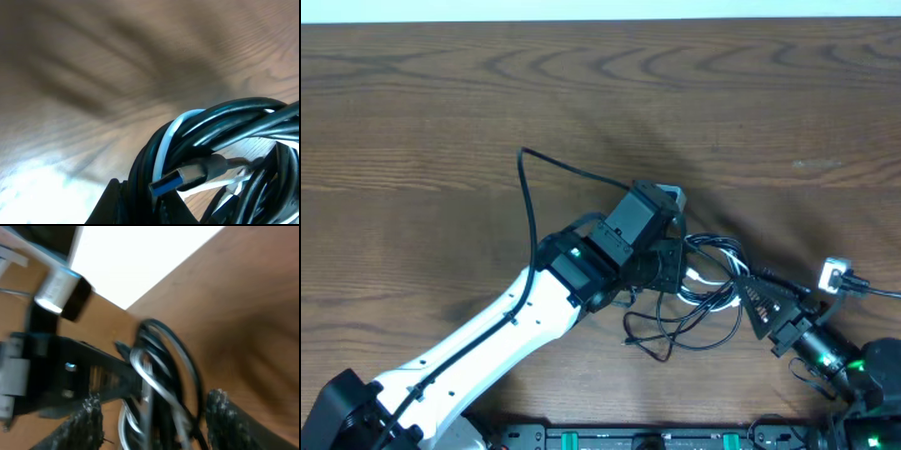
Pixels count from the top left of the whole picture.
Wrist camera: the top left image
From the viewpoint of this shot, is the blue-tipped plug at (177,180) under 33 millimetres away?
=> no
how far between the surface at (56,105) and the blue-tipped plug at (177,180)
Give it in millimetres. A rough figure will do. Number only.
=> 168
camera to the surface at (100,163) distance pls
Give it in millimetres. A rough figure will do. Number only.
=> 225
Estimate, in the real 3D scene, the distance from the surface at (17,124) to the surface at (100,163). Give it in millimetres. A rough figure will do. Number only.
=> 93
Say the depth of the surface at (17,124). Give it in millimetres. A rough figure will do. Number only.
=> 182
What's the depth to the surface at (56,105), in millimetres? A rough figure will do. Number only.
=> 199
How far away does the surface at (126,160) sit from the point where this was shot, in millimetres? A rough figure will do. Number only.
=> 241
